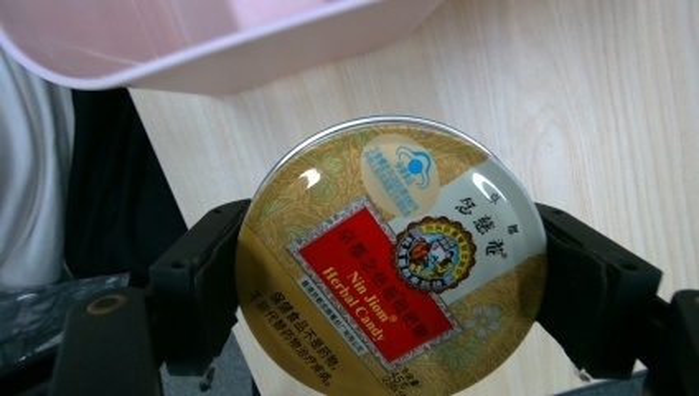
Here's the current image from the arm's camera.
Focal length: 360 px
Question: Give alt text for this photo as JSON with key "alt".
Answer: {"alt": "A black gripper holding a round gold tin of Nin Jiom Herbal Candy above a light wooden table, with a pink container nearby."}

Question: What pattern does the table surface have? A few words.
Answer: pale wood grain

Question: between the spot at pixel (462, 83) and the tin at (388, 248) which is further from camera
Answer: the spot at pixel (462, 83)

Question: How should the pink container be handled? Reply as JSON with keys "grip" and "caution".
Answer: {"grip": "Grasp it by the rim or side wall", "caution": "Keep it level in case anything is inside"}

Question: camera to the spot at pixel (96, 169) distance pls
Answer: 0.296 m

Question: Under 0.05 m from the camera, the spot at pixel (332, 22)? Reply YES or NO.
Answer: NO

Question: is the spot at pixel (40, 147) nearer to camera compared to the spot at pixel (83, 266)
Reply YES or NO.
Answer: YES

